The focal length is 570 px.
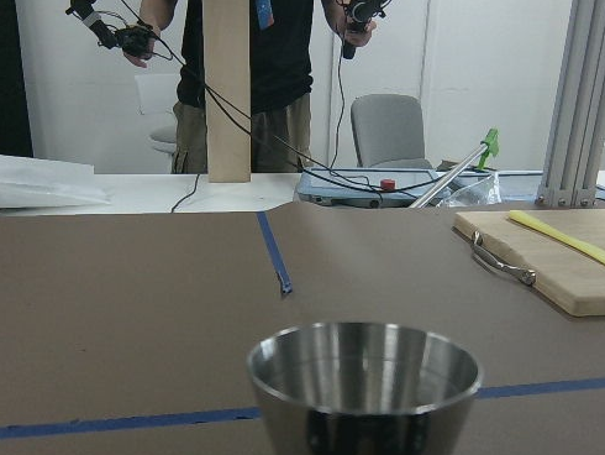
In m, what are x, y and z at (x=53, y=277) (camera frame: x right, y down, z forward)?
(-0.213, 0.043, 0.495)

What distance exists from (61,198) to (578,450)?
38.61 inches

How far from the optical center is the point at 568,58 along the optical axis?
0.679 meters

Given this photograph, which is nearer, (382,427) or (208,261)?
(382,427)

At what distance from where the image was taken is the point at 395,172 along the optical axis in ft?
4.216

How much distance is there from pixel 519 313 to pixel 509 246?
116mm

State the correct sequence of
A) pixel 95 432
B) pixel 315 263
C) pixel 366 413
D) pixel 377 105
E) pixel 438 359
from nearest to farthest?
pixel 366 413 < pixel 438 359 < pixel 95 432 < pixel 315 263 < pixel 377 105

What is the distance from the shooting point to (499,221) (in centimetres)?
62.0

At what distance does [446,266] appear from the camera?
1.765 feet

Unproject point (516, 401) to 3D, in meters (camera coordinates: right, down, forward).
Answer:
(0.126, 0.102, 0.332)

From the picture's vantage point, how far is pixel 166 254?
552 mm

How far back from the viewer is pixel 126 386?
340 mm

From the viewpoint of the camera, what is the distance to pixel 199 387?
0.340 metres

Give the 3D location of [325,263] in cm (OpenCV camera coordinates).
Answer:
(2.1, 3.4, 53.5)

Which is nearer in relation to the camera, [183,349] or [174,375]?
[174,375]

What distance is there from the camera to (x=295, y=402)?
0.517 feet

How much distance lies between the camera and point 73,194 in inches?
42.57

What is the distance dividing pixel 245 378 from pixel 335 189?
2.686ft

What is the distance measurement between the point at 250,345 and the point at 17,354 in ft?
0.494

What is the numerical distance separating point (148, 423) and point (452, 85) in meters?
2.546

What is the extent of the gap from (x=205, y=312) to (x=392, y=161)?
1821 millimetres

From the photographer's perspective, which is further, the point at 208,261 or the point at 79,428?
the point at 208,261

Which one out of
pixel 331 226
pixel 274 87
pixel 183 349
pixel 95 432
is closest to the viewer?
pixel 95 432
